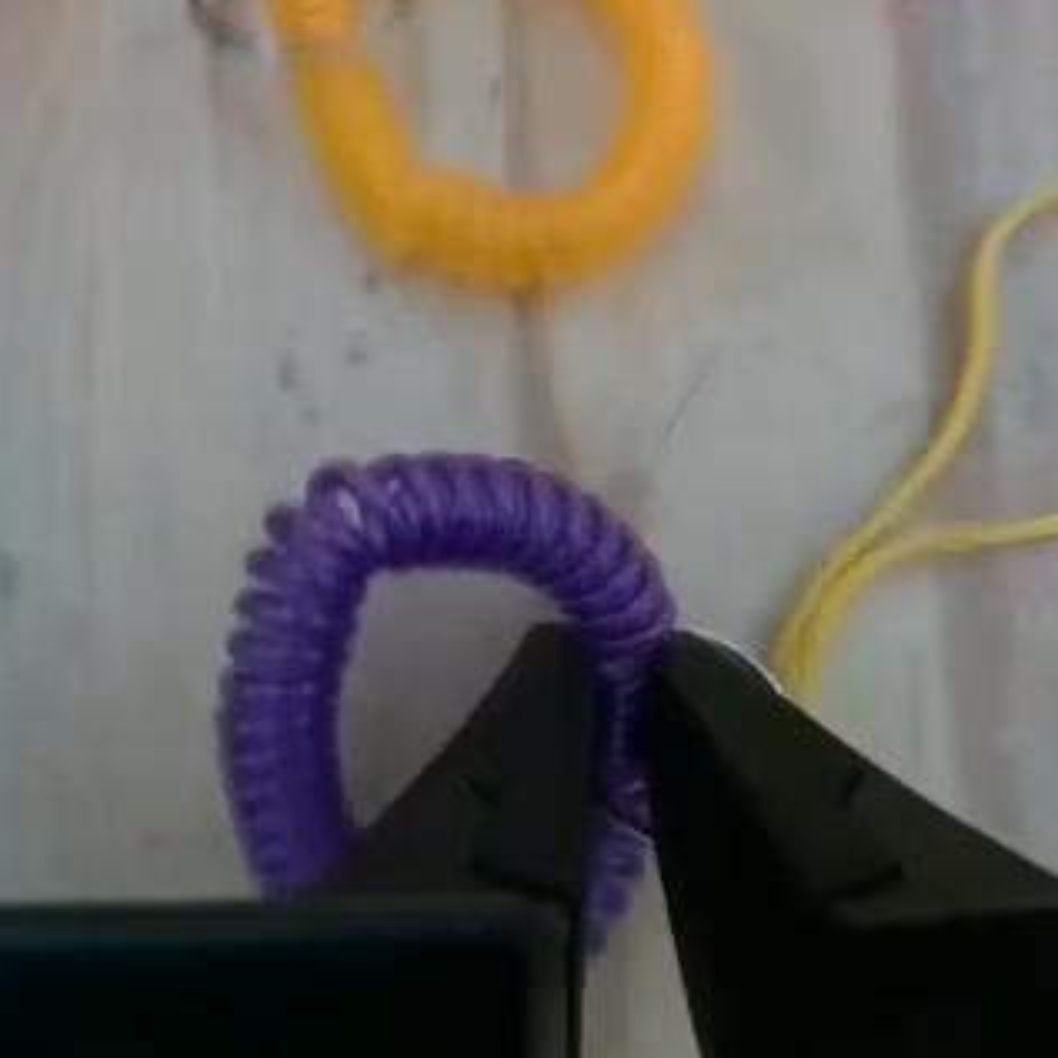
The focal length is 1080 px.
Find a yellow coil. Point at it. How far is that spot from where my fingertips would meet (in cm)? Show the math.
Where the fingertips would meet: pixel (609, 666), depth ≈ 11.0 cm
Yellow coil: pixel (505, 238), depth ≈ 13.1 cm
Ahead = object depth - fingertip depth = 13.1 - 11.0 = 2.1 cm
Right of the fingertips ≈ -1.1 cm
Down from the fingertips ≈ -4.8 cm
Total distance = sqrt(ahead^2 + right^2 + down^2) = sqrt(2.1^2 + (-1.1)^2 + (-4.8)^2) = 5.4 cm
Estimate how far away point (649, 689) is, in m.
0.10
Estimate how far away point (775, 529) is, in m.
0.13
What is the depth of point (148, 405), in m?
0.13
